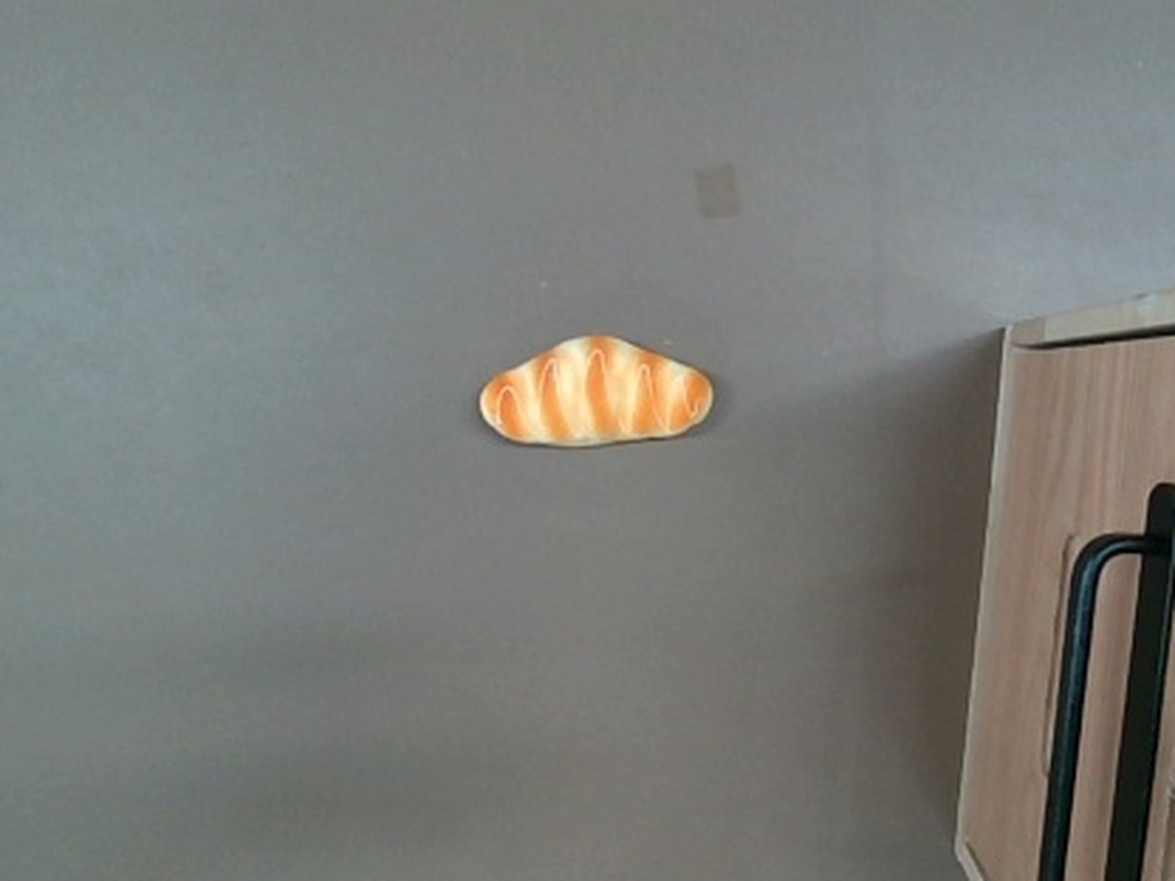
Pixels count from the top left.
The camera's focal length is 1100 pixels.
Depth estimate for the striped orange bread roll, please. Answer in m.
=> 0.633 meters
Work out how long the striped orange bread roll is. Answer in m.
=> 0.132 meters
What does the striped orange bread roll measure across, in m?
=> 0.062 meters
